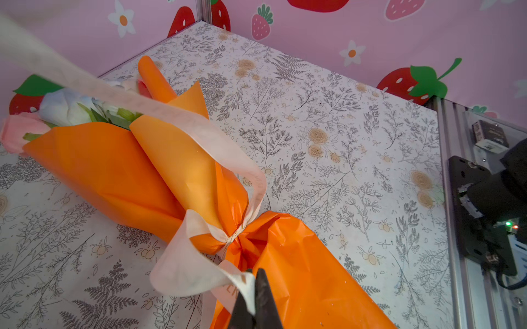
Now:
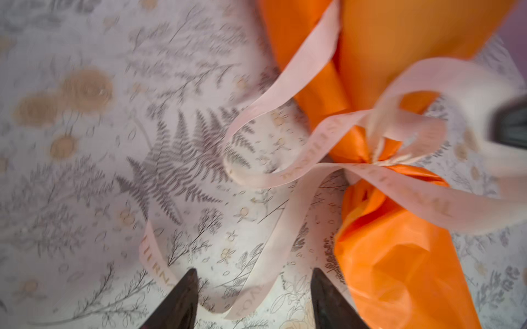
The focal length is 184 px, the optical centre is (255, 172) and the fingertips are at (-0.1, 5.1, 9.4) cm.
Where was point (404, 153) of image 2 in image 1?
[249, 211]
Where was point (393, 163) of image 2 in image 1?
[244, 227]
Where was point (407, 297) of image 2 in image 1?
out of view
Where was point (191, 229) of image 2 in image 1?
out of view
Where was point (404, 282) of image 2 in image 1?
out of view
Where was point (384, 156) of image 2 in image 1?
[233, 229]
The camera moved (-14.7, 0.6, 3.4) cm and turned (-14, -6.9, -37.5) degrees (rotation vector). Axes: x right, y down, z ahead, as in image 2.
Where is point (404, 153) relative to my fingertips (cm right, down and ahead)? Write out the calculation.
Same point in image 1: (249, 211)
Lens distortion: small
Corrected for the turn = (249, 211) rotated by (14, 6.9, 37.5) degrees = (262, 164)
Parallax in x = 262 - 404 = -142 px
Pixels from centre = 262 - 255 = 7 px
Depth = (focal length * move right - pixels from centre * move ahead) / parallax = (184 * (-14.7) - 7 * 3.4) / (-142) = (-2704.8 - 23.8) / (-142) = -2728.6 / (-142) = 19.2 cm
Right of the camera ≈ 15.6 cm
Down from the camera ≈ -1.8 cm
From the fingertips = (right, down, depth) - fingertips = (15.6, -1.8, 19.2) - (-0.1, 5.1, 9.4) = (15.7, -6.9, 9.8) cm
Between the fingers? no
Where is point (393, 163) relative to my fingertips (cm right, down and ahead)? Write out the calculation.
Same point in image 1: (244, 227)
Lens distortion: small
Corrected for the turn = (244, 227) rotated by (14, 6.9, 37.5) degrees = (249, 173)
Parallax in x = 249 - 393 = -144 px
Pixels from centre = 249 - 255 = -6 px
Depth = (focal length * move right - pixels from centre * move ahead) / parallax = (184 * (-14.7) - (-6) * 3.4) / (-144) = (-2704.8 - (-20.4)) / (-144) = -2684.4 / (-144) = 18.6 cm
Right of the camera = (x - centre x) * depth / focal length = (393 - 255) * 18.6 / 184 = 14.0 cm
Down from the camera = (y - centre y) * depth / focal length = (163 - 172) * 18.6 / 184 = -0.9 cm
From the fingertips = (right, down, depth) - fingertips = (14.0, -0.9, 18.6) - (-0.1, 5.1, 9.4) = (14.1, -6.0, 9.2) cm
Between the fingers? no
